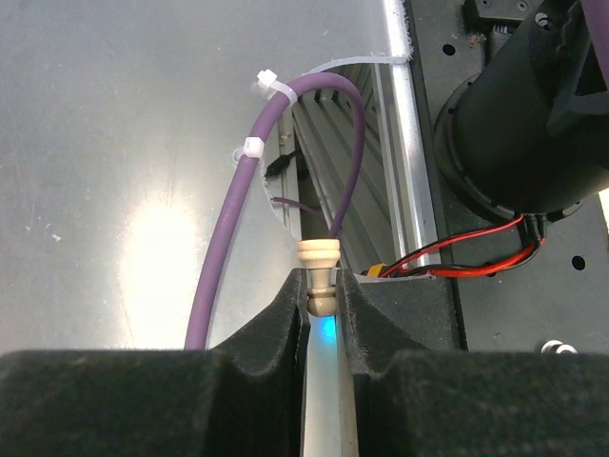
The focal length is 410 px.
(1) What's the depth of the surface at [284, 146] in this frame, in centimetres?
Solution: Around 16.8 cm.
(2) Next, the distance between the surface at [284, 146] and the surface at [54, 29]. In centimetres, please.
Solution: Around 10.6 cm.
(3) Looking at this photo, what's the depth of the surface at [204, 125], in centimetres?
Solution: Around 16.8 cm.
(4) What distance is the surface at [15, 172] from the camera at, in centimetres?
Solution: Around 15.6 cm.
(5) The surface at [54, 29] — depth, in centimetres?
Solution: Around 17.4 cm.
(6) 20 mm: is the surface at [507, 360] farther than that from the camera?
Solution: Yes.
